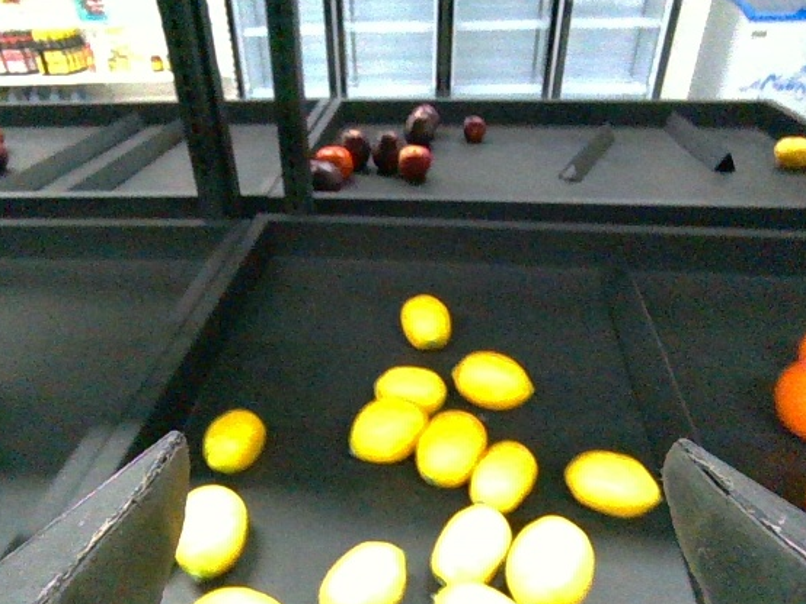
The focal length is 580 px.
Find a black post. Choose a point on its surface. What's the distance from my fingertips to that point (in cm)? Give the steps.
Where the fingertips would meet: pixel (424, 457), depth ≈ 10.0 cm
Black post: pixel (198, 58), depth ≈ 86.8 cm
Forward = object depth − fingertip depth = 86.8 − 10.0 = 76.8 cm
Right of the fingertips ≈ -27.9 cm
Down from the fingertips ≈ -42.7 cm
Straight-line distance = √(forward² + right² + down²) = √(76.8² + (-27.9)² + (-42.7)²) = 92.2 cm
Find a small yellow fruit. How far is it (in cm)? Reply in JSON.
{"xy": [364, 585], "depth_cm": 45.8}
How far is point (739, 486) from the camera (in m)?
0.08
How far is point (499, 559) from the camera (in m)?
0.49
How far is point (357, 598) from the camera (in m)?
0.45
